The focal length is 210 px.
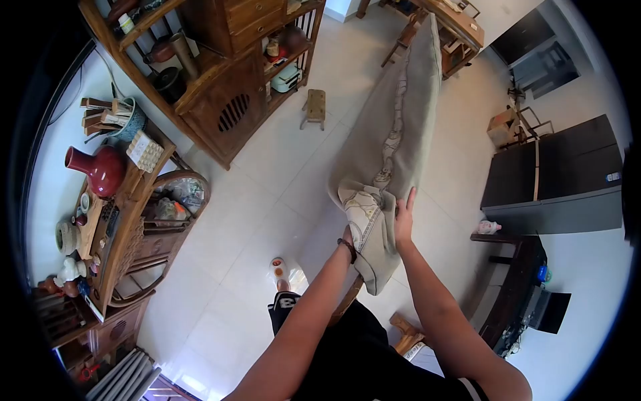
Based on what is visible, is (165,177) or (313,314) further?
(165,177)

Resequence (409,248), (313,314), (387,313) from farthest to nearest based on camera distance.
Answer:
(387,313), (409,248), (313,314)

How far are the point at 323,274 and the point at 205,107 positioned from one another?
2.572 feet

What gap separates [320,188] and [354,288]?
1007 mm

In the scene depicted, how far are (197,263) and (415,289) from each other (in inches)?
58.45

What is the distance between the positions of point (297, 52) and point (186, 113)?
0.788 m

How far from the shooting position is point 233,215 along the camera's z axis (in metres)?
1.358

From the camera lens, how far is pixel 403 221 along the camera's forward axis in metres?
0.549

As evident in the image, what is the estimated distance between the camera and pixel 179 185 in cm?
109.1

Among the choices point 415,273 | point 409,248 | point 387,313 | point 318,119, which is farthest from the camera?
point 387,313

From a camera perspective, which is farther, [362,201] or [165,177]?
[165,177]

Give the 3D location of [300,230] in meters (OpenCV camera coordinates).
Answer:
(-0.172, 0.237, 1.401)

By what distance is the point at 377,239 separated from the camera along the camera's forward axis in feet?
1.685

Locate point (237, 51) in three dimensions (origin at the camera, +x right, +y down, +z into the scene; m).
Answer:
(-0.340, -0.556, 0.590)

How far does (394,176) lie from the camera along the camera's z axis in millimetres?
688

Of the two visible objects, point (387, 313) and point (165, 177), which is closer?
point (165, 177)

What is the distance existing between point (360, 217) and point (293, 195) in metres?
0.963

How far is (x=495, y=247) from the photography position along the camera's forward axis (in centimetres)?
148.4

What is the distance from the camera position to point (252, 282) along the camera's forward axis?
4.226 ft

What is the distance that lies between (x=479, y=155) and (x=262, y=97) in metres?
2.138

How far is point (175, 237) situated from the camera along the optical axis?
110.7cm

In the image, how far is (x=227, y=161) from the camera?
4.130ft

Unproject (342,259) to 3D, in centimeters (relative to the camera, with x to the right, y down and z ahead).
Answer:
(4.3, 15.6, 49.0)
